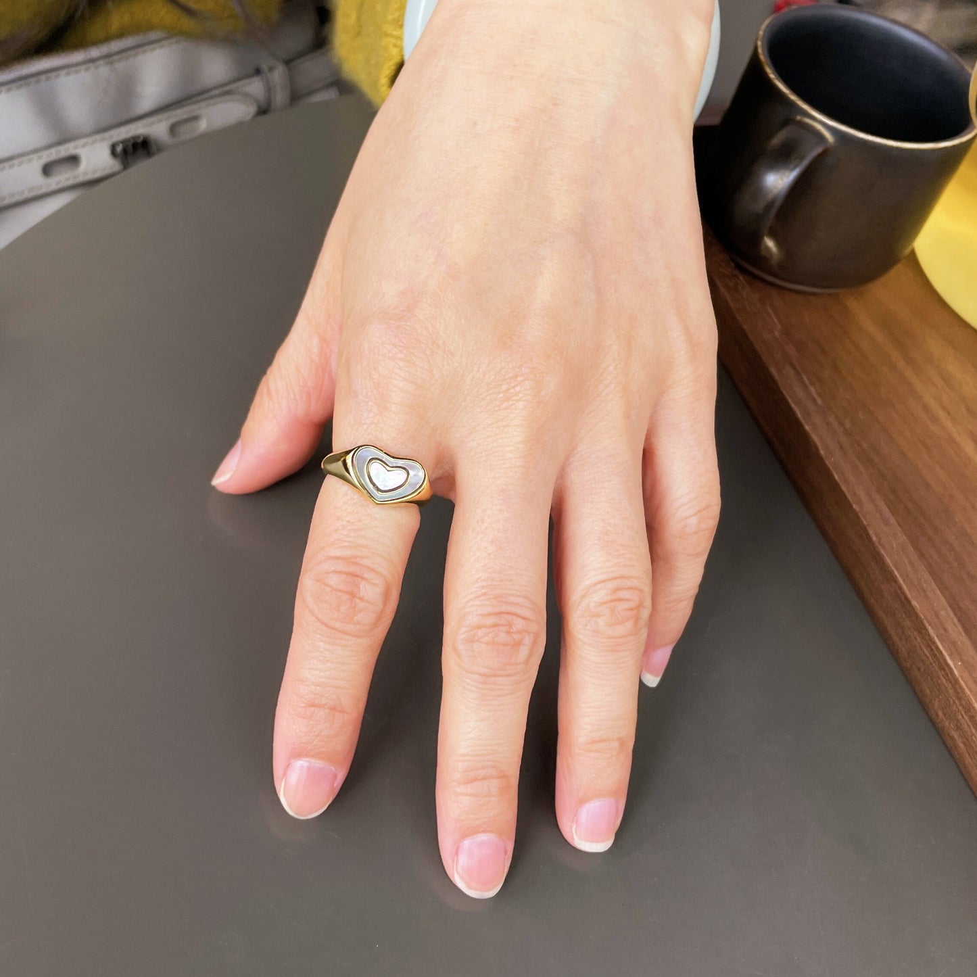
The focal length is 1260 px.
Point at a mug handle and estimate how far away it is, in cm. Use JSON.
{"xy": [772, 184], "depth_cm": 28.5}
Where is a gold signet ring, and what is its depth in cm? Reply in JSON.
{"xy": [380, 474], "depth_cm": 24.1}
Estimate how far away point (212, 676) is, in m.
0.250
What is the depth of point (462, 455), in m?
0.248
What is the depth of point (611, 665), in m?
0.241
